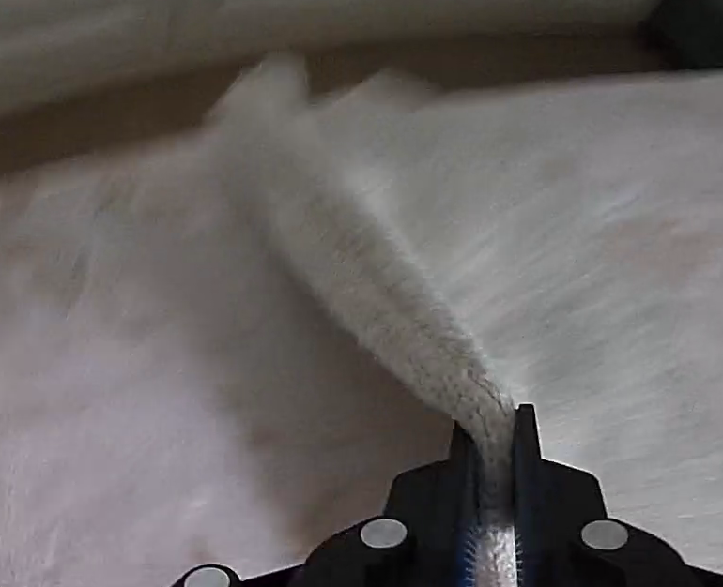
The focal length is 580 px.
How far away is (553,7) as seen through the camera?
1.055 meters

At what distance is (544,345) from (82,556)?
149 mm

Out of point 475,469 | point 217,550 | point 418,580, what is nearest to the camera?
point 418,580

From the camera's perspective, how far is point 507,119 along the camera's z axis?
0.230m

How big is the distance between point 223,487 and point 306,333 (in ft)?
0.157

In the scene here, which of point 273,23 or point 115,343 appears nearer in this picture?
point 115,343

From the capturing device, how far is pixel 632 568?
0.186 ft

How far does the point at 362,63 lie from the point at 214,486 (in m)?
0.899

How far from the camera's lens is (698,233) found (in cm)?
23.9

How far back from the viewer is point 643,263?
21.5cm

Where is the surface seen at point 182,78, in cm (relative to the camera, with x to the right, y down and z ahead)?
(-28.3, -31.5, 80.6)

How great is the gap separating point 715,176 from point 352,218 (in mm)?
227

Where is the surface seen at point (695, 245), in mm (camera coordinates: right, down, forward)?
(152, -22, 234)

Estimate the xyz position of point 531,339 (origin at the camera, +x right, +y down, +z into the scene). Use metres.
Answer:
(0.054, 0.015, 0.179)

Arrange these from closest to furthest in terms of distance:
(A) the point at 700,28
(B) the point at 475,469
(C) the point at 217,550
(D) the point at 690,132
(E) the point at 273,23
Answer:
(B) the point at 475,469, (C) the point at 217,550, (D) the point at 690,132, (E) the point at 273,23, (A) the point at 700,28

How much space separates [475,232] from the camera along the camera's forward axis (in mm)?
193

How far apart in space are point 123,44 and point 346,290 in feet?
2.393

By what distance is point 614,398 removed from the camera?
0.178 m

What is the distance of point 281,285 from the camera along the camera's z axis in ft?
0.535

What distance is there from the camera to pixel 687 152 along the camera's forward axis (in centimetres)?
27.3

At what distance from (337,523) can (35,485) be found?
7.6 centimetres

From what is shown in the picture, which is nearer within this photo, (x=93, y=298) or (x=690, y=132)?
(x=93, y=298)

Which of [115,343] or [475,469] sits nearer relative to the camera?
[475,469]
